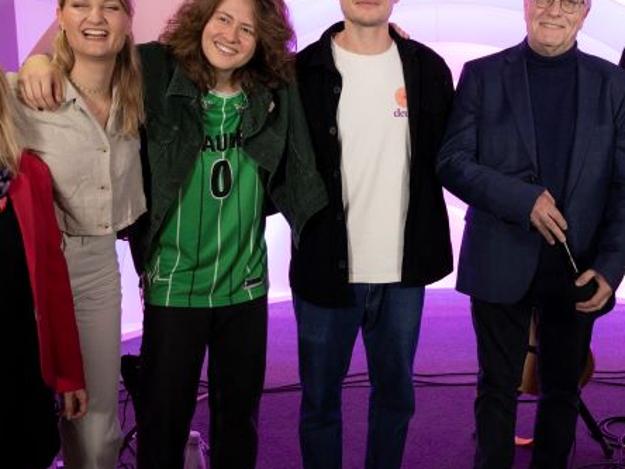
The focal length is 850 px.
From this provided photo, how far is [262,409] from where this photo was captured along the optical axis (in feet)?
14.0

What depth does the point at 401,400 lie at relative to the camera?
2.78 metres

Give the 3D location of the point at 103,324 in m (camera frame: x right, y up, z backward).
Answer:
(-0.59, -0.26, -2.44)

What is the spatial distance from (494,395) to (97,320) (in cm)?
125

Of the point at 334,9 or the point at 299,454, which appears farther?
the point at 334,9

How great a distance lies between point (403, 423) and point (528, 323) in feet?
1.73

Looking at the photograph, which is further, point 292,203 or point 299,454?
point 299,454

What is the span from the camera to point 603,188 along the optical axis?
2561 millimetres

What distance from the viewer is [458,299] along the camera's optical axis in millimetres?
6592

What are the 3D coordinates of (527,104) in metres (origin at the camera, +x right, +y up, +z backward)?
(0.65, 0.39, -2.56)

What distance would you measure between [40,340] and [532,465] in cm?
172

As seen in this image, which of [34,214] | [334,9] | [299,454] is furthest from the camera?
[334,9]

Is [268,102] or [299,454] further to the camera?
[299,454]

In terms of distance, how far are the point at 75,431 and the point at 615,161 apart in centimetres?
179

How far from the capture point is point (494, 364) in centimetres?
270

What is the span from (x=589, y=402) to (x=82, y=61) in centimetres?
311

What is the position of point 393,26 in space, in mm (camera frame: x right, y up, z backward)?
(256, 655, -2699)

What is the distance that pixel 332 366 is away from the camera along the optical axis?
2.70m

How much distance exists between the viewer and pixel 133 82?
2371 mm

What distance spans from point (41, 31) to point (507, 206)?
17.3 ft

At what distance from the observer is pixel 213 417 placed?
2.68 meters

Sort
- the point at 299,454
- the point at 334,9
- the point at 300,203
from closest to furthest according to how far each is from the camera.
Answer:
1. the point at 300,203
2. the point at 299,454
3. the point at 334,9

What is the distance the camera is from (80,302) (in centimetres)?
240
